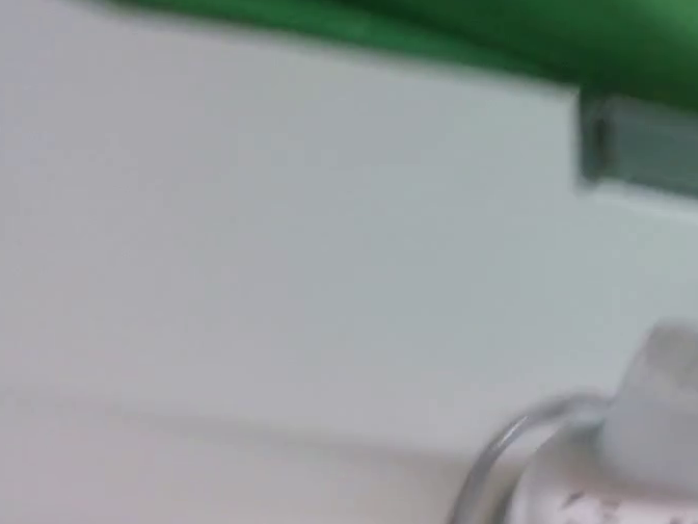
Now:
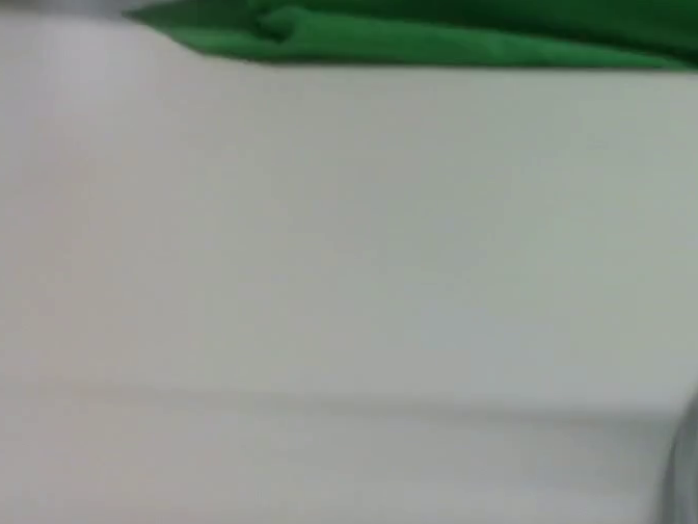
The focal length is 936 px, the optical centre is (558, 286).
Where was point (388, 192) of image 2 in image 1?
[236, 191]
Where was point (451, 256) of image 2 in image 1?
[290, 274]
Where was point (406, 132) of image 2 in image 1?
[261, 118]
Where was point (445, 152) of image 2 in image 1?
[297, 148]
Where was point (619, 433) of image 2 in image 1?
[419, 483]
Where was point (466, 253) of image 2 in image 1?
[305, 272]
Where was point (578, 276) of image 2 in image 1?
[407, 310]
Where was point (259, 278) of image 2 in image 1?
[95, 278]
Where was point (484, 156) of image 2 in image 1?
[336, 159]
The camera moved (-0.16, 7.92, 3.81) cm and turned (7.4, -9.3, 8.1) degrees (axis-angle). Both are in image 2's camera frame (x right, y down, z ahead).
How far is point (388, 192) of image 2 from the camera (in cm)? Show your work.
In image 1: (236, 191)
Lens distortion: small
Without the rotation = (236, 191) rotated by (-7.4, 9.3, -8.1) degrees = (397, 347)
Parallax in y = 347 - 192 = 155 px
Pixels from centre = 347 - 286 = 61 px
Depth = (focal length × move down - pixels from centre × move ahead) / parallax = (936 × 7.92 - 61 × 3.81) / 155 = (7413.12 - 232.41) / 155 = 7180.71 / 155 = 46.3 cm
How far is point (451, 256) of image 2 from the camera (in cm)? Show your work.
In image 1: (290, 274)
Lens distortion: small
Without the rotation = (290, 274) rotated by (-7.4, 9.3, -8.1) degrees = (456, 420)
Parallax in y = 420 - 256 = 164 px
Pixels from centre = 420 - 286 = 134 px
Depth = (focal length × move down - pixels from centre × move ahead) / parallax = (936 × 7.92 - 134 × 3.81) / 164 = (7413.12 - 510.54) / 164 = 6902.58 / 164 = 42.1 cm
